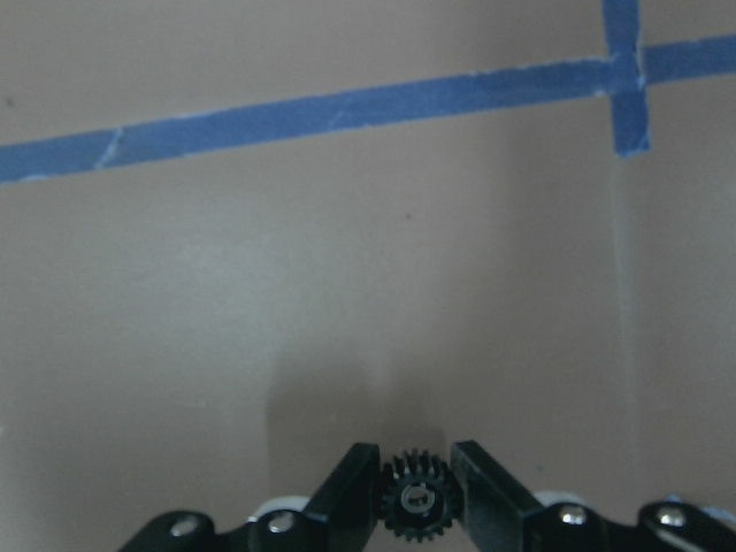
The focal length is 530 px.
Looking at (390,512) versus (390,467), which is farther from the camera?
(390,467)

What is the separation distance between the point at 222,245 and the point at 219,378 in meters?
0.038

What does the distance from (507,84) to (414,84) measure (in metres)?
0.025

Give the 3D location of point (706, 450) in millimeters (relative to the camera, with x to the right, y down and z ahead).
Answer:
(99, 51, 156)

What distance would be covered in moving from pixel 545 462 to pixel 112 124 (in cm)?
15.4

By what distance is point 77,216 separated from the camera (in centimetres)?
14.5

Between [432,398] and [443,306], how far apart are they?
0.088ft

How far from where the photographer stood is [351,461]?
0.134 meters

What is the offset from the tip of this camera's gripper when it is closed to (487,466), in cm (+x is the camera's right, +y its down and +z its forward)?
(1.5, -1.3, -3.4)

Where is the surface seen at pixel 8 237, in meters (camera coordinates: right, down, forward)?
(-0.099, -0.011, 0.145)

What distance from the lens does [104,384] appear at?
0.151 meters

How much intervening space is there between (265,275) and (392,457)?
0.064 m

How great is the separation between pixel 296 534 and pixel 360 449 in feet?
0.135

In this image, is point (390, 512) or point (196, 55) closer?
point (390, 512)

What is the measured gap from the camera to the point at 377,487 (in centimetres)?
13.8

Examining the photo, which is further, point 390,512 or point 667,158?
point 667,158

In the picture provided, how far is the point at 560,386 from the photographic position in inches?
6.02

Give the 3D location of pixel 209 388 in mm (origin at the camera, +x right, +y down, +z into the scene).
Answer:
(-46, 31, 151)

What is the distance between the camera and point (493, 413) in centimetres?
15.4

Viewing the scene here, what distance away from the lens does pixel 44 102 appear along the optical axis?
0.462ft

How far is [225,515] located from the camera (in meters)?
0.156

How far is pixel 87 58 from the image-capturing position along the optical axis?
0.458ft

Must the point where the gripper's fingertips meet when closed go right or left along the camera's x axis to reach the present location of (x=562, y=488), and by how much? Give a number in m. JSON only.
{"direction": "right", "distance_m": 0.044}

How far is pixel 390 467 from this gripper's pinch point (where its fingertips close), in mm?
24
